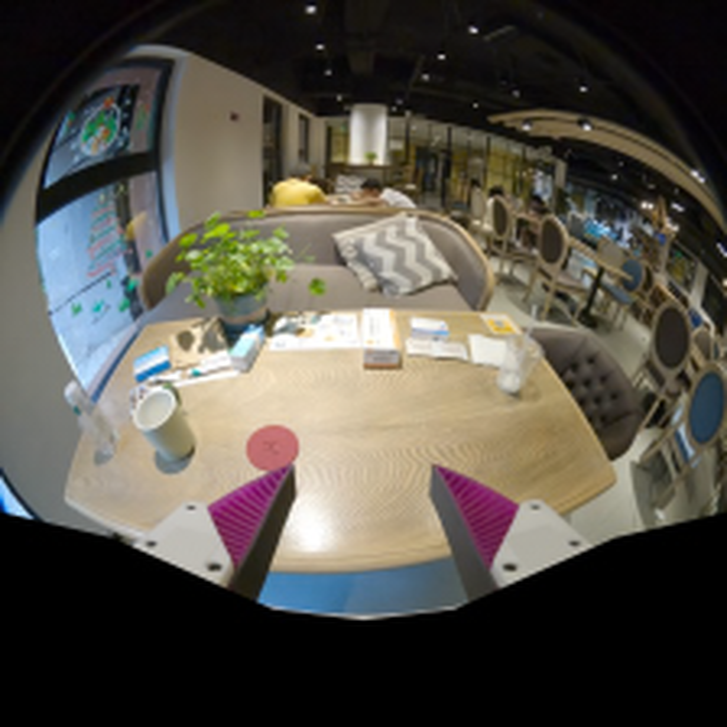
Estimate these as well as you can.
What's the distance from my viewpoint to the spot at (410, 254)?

51.9 inches

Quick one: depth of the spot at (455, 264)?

54.7 inches

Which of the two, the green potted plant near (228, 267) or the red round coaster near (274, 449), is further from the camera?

the green potted plant

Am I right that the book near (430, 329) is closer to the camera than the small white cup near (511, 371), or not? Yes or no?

no

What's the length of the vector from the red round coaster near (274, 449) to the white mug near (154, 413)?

8.8 inches

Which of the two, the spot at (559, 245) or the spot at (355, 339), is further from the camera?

the spot at (559, 245)

